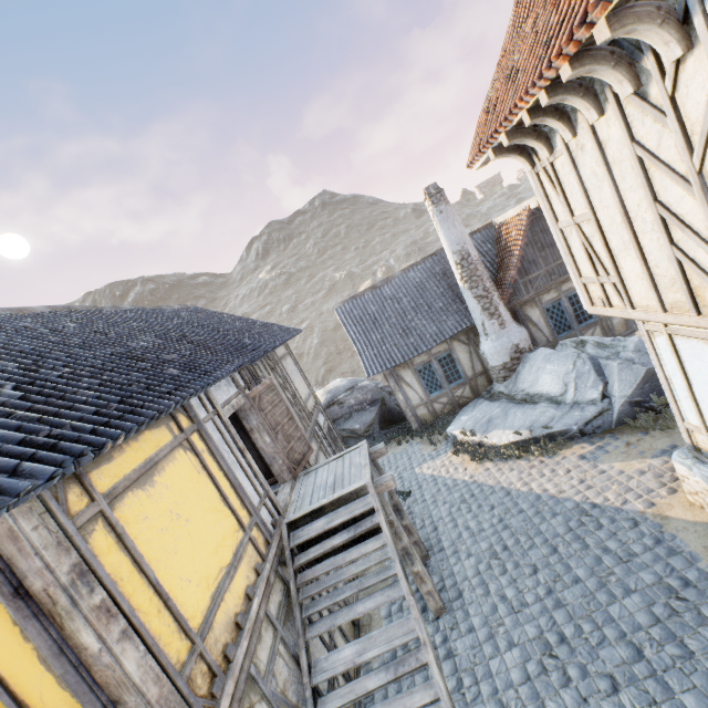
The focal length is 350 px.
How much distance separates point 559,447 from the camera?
920cm

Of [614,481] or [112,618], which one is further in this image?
[614,481]

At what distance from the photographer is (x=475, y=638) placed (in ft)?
19.6

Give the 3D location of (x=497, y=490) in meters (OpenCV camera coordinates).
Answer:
(3.65, 3.48, 9.02)

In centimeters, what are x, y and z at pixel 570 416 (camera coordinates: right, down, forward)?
(588, 170, 962)

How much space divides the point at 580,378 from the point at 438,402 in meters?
5.24

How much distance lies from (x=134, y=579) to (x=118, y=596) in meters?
0.25

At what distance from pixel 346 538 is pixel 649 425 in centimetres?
752

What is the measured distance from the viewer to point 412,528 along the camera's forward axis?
7.92 m

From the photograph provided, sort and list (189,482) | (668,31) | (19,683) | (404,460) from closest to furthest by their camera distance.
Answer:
(668,31) < (19,683) < (189,482) < (404,460)

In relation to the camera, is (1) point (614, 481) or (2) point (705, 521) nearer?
(2) point (705, 521)

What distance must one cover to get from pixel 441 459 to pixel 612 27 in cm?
1085

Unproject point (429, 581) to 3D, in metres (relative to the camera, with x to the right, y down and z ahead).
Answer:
(1.41, 4.23, 6.59)

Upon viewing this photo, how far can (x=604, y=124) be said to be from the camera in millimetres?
3658

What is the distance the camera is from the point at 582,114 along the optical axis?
382cm

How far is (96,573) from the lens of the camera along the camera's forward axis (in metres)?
3.05

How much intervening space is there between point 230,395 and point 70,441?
13.9 feet

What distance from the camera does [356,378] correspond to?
17.7 meters

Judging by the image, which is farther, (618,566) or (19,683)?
(618,566)

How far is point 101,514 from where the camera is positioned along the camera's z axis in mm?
3375

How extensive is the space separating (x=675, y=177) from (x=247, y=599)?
6630 mm

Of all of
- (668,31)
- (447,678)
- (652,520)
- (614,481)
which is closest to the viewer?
(668,31)

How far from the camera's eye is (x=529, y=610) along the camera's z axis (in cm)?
598
